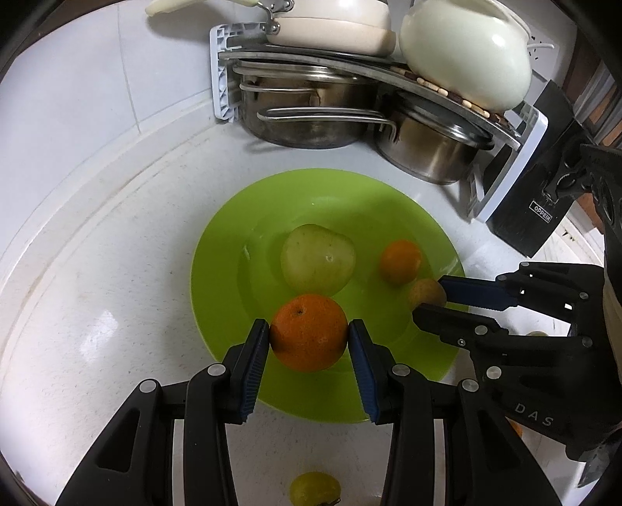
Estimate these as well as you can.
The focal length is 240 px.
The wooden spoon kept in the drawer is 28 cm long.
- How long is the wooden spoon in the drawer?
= 28 cm
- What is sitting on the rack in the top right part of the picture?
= It is a rounded, cream-coloured pot.
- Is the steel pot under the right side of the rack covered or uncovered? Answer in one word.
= Covered
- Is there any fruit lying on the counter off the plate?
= Yes, there is a yellowish fruit on the counter near the bottom of the picture.
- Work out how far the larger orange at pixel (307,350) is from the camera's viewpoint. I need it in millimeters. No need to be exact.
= 105
